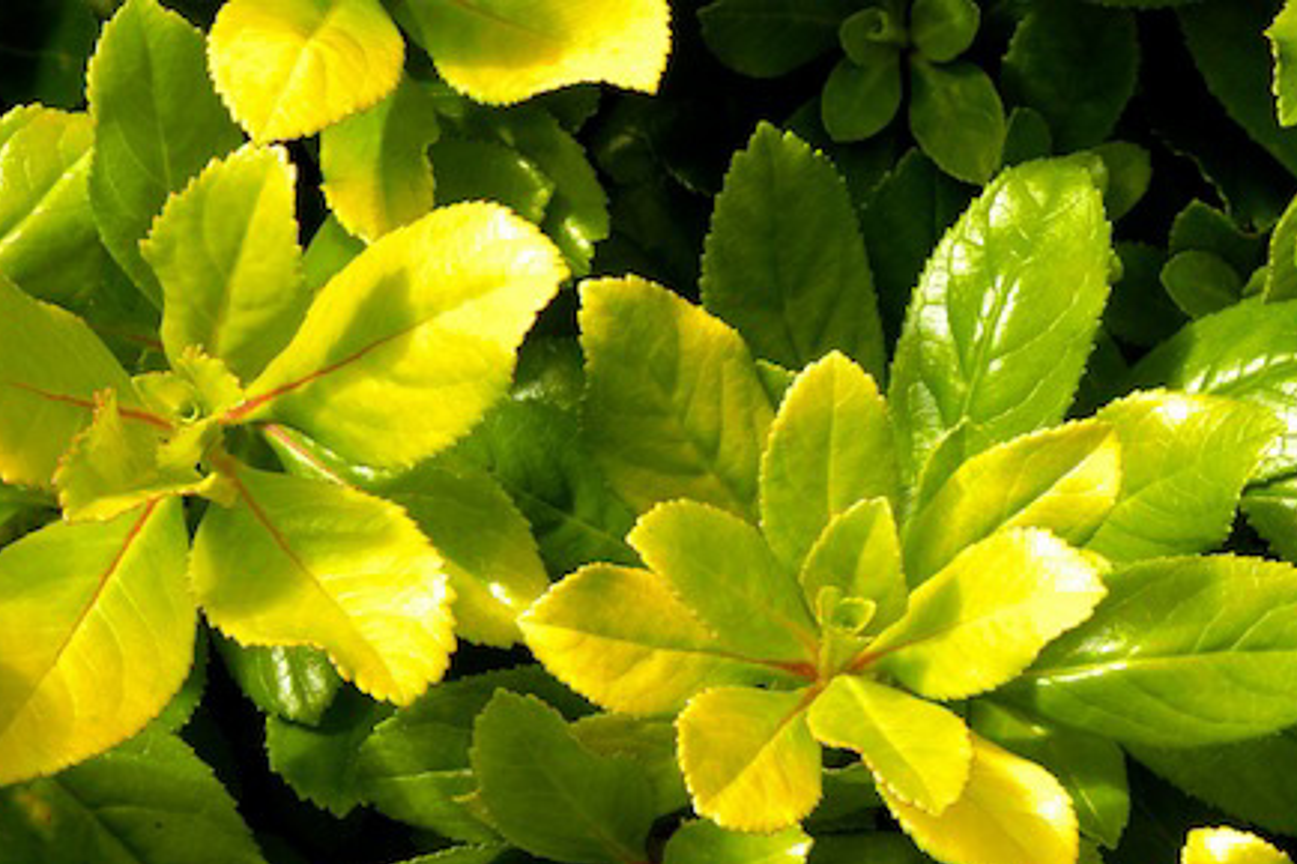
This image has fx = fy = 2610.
the green leaf at [1202, 653] distance from viewpoint - 34.9 cm
